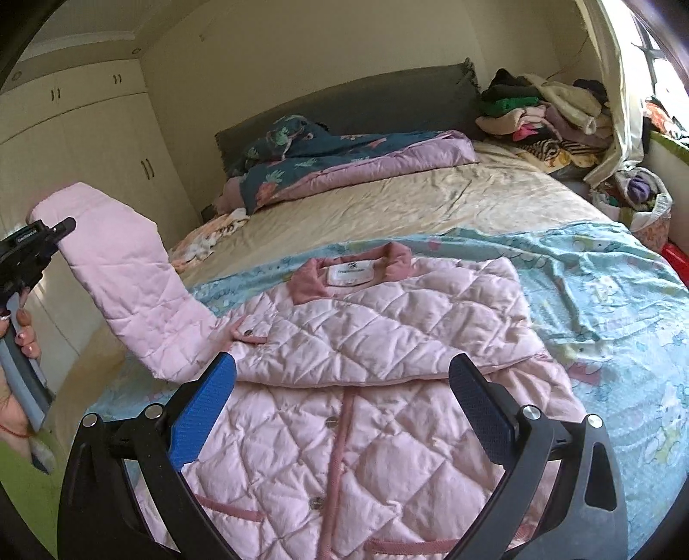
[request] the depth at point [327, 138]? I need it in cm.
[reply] 137.4 cm
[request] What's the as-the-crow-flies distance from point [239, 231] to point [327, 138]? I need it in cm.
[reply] 74.7 cm
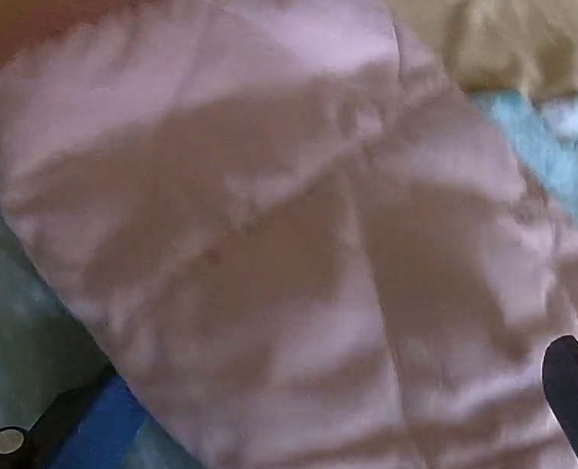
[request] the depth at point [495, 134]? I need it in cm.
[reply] 16.2 cm
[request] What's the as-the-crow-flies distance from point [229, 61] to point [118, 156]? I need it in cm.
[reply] 4.2 cm
